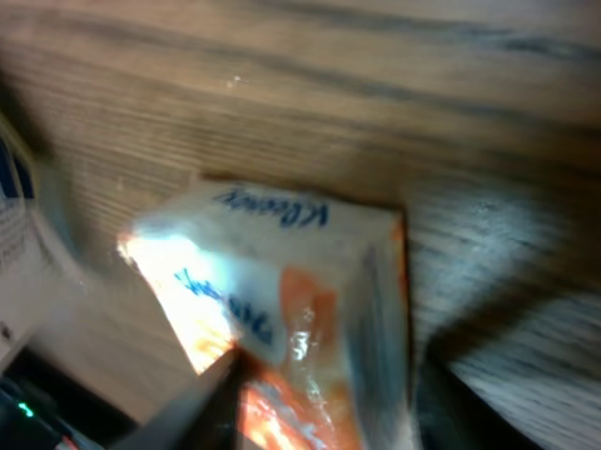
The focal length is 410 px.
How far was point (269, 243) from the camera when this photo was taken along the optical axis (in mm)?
74

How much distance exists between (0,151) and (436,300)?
0.450 ft

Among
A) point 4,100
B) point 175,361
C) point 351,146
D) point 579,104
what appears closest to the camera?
point 579,104

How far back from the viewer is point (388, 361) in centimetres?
8.3

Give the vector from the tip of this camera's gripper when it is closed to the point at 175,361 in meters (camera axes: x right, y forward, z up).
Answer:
(-0.064, 0.097, -0.029)

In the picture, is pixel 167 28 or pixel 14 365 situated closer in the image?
pixel 167 28

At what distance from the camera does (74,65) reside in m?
0.099

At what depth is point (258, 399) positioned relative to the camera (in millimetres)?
92

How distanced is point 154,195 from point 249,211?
43 mm

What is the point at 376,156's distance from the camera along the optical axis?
69 millimetres

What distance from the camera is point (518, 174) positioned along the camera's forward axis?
57 millimetres

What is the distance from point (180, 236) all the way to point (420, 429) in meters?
0.067

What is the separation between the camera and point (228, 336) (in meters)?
0.086

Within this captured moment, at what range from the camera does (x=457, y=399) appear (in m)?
0.068

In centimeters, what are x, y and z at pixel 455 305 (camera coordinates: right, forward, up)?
(3.1, 7.9, -1.6)

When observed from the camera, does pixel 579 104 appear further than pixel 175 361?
No

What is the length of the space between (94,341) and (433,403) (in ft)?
0.761

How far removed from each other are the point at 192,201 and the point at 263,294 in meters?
0.030

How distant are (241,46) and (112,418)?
38.7cm

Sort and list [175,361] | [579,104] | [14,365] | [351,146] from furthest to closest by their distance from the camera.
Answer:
1. [14,365]
2. [175,361]
3. [351,146]
4. [579,104]

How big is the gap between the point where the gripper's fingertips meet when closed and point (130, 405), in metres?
0.269

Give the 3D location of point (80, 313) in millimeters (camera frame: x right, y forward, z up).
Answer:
(-119, 228, -48)

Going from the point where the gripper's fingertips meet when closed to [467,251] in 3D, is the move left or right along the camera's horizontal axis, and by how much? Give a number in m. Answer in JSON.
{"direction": "right", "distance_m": 0.023}

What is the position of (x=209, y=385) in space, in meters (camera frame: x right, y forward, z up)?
(-0.016, 0.076, -0.029)

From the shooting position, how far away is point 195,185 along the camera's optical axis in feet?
0.324

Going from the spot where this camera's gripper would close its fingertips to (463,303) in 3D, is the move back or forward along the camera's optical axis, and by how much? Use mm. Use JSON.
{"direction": "back", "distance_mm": 17}

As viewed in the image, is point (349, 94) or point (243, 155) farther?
point (243, 155)
